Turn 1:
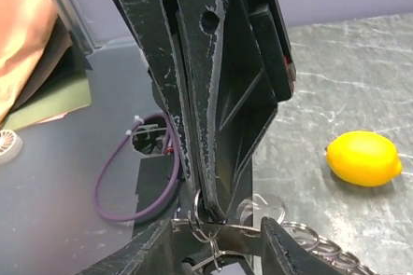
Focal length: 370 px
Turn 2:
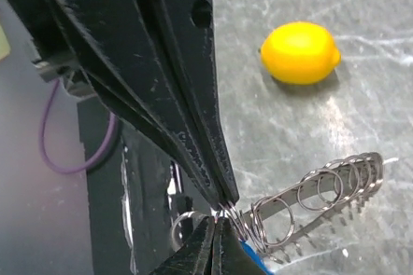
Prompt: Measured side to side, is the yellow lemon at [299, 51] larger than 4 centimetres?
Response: yep

